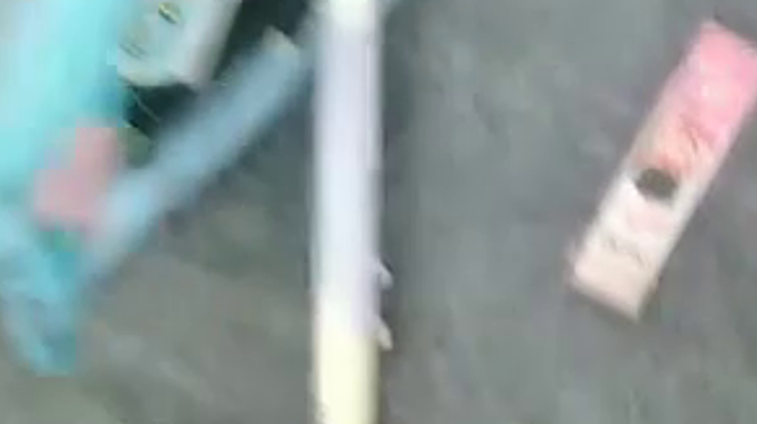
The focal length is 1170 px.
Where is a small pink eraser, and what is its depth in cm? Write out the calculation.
Pixel: (672, 172)
Edges: (596, 301), (741, 37)
Size in the image = √((741 - 596)² + (301 - 37)²) = 301 px
Actual size ≈ 6.2 cm
Distance from the camera = focal length × actual size / size in the image = 1170 × 6.2 / 301 = 24.1 cm
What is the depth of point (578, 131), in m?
0.255
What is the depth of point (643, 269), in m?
0.243
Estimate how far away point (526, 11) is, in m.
0.253
